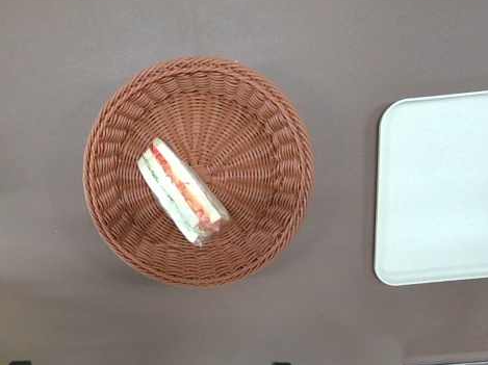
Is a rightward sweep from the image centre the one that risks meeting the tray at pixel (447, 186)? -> Yes.
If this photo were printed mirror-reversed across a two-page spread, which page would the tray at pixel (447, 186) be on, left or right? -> Left.
